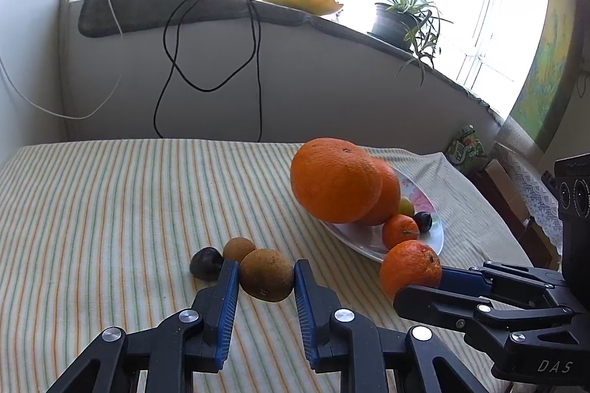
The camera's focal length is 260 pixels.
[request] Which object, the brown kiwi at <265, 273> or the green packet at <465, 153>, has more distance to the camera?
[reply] That would be the green packet.
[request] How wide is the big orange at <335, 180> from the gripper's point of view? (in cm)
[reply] Just about 7.1cm.
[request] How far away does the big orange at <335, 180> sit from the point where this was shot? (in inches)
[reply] The depth is 6.8in.
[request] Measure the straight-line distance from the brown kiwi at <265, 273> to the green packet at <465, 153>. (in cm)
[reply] Roughly 97.8cm.
